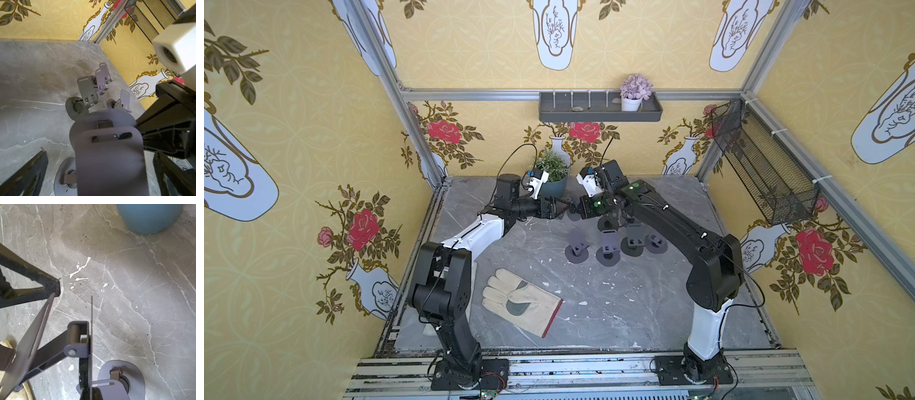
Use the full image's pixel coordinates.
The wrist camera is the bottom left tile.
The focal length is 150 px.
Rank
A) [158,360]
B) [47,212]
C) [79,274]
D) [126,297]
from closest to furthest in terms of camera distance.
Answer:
[158,360]
[126,297]
[79,274]
[47,212]

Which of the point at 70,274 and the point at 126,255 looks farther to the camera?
the point at 70,274

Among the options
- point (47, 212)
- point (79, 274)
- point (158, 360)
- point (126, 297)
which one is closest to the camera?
point (158, 360)

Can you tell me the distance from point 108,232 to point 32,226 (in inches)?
8.74

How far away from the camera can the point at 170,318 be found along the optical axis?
266mm

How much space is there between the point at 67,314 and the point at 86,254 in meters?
0.131

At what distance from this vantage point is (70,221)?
0.379 m

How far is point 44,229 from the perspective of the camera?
402 mm

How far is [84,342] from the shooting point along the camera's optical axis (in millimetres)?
106

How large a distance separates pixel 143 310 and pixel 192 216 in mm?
180

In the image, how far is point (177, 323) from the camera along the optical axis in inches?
10.30

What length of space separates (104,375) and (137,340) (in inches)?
3.34

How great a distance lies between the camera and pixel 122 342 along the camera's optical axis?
0.280 m

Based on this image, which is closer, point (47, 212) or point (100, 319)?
point (100, 319)

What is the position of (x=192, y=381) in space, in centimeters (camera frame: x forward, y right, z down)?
(23.8, 14.3, 11.3)

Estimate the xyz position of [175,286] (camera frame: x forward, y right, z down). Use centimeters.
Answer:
(27.6, 13.1, -2.4)

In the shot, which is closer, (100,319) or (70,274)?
(100,319)

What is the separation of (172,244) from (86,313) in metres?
0.199

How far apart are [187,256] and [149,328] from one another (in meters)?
0.133

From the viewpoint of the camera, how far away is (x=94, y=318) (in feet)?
1.004

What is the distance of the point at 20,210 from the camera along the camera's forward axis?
0.449 meters

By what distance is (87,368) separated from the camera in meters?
0.103

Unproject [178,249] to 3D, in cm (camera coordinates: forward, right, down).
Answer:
(28.8, 14.2, -8.5)
